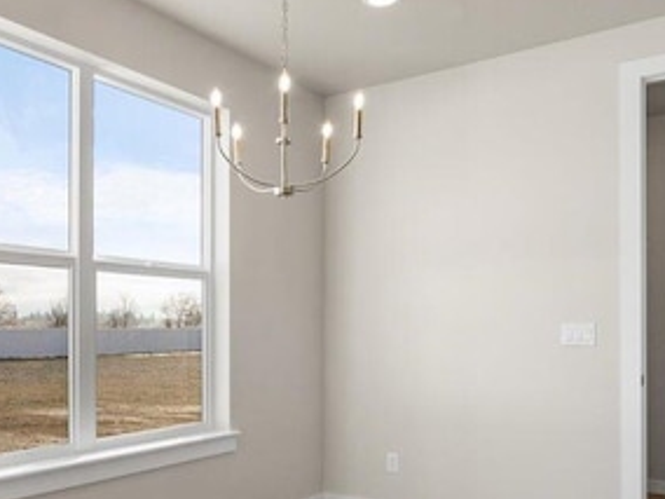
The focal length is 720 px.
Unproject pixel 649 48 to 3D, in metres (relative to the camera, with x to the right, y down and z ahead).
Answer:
(1.57, -0.99, 3.93)

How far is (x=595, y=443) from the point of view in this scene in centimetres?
385

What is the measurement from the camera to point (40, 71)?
3105 mm

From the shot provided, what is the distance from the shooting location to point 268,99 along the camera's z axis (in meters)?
4.40

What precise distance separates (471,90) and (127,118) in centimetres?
203

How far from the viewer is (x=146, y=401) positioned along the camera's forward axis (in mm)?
3502

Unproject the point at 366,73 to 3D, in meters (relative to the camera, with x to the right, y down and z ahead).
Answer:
(0.18, -1.05, 4.54)

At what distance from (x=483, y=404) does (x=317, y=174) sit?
1.82 m

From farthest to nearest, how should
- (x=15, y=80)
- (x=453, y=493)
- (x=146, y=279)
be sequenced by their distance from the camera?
(x=453, y=493) > (x=146, y=279) > (x=15, y=80)

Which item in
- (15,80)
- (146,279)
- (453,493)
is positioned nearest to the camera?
(15,80)

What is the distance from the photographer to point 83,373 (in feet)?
10.1

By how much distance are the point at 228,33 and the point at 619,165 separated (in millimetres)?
2138

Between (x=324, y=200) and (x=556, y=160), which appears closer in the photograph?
(x=556, y=160)

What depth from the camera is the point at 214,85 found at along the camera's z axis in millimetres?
3944

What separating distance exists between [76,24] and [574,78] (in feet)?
8.47

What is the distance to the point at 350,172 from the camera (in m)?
4.80

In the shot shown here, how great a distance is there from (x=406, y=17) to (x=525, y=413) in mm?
2204

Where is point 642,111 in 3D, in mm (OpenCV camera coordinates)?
(1557, -682, 3954)

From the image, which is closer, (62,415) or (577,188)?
(62,415)

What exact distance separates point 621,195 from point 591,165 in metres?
0.24

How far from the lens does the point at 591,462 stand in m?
3.85

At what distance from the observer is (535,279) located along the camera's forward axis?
412 centimetres

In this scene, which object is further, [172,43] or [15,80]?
[172,43]
